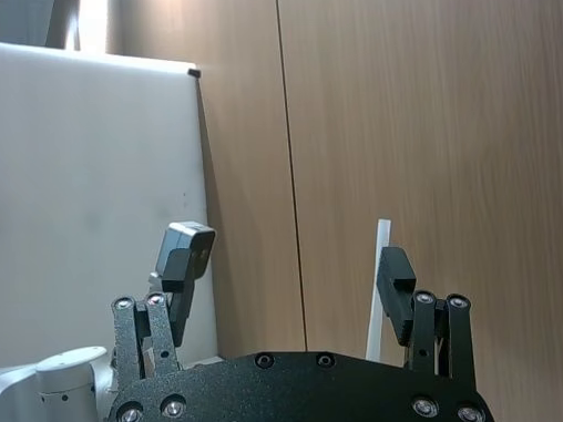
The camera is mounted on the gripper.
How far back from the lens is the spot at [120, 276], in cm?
About 85.2 cm
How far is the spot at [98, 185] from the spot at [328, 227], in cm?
About 47.4 cm
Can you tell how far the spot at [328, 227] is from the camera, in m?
About 0.623 m
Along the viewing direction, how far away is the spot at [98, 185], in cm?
About 82.5 cm
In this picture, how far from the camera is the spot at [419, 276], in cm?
About 50.0 cm
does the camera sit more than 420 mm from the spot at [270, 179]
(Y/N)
Y
